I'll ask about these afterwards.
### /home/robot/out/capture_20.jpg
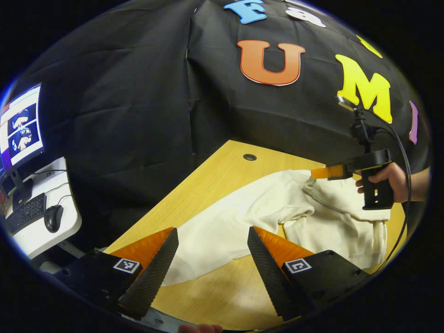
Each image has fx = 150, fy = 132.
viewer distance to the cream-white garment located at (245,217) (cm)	29
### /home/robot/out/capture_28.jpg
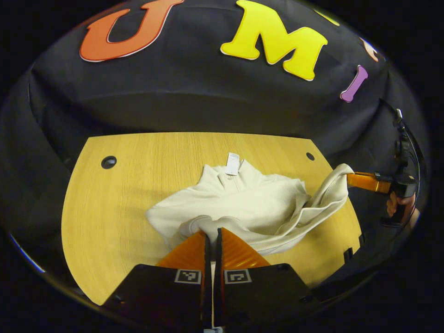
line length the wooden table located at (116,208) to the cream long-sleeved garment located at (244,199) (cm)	35
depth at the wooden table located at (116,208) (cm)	30
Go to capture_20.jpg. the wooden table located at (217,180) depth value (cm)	42
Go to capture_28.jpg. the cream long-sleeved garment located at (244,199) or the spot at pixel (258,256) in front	spot at pixel (258,256)
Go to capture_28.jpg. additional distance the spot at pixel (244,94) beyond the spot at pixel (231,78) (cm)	6
